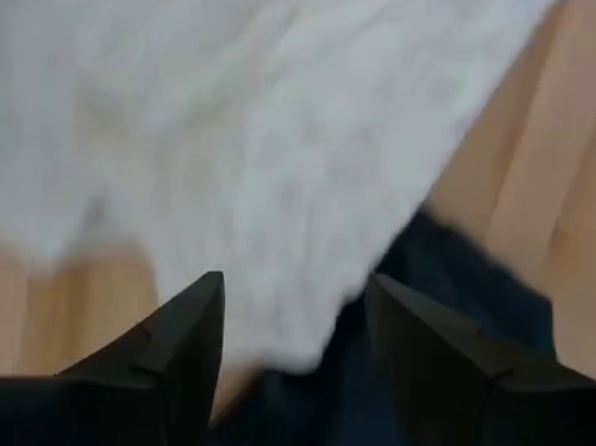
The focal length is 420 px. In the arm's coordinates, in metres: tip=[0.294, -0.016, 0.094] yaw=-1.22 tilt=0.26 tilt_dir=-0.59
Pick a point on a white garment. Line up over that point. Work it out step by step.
White garment: at (216, 121)
Going straight down, the gripper lands at: (247, 223)
Error right in the picture ≈ -0.013 m
Error up in the picture ≈ 0.048 m
Picture right, in the arm's axes = (cos(yaw), sin(yaw)) = (cos(-1.22), sin(-1.22)) = (0.344, -0.939)
Picture up, in the arm's axes = (-sin(yaw), cos(yaw)) = (0.939, 0.344)
Move = error right × picture right + error up × picture up = -0.013 × (0.344, -0.939) + 0.048 × (0.939, 0.344) = (0.041, 0.029) m
Goal = tip + move = (0.294, -0.016) + (0.041, 0.029) = (0.335, 0.013) m
Length of the move = √(0.041² + 0.029²) = 0.050 m
Lined up before moving (within 0.02 m)? 0.050 ≥ 0.02, so no
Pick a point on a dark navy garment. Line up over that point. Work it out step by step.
Dark navy garment: at (320, 410)
Going straight down, the gripper lands at: (247, 223)
Error right in the picture ≈ 0.040 m
Error up in the picture ≈ -0.111 m
Picture right, in the arm's axes = (cos(yaw), sin(yaw)) = (cos(-1.22), sin(-1.22)) = (0.344, -0.939)
Picture up, in the arm's axes = (-sin(yaw), cos(yaw)) = (0.939, 0.344)
Move = error right × picture right + error up × picture up = 0.040 × (0.344, -0.939) + (-0.111) × (0.939, 0.344) = (-0.090, -0.076) m
Goal = tip + move = (0.294, -0.016) + (-0.090, -0.076) = (0.204, -0.092) m
Length of the move = √((-0.090)² + (-0.076)²) = 0.118 m
Lined up before moving (within 0.02 m)? 0.118 ≥ 0.02, so no
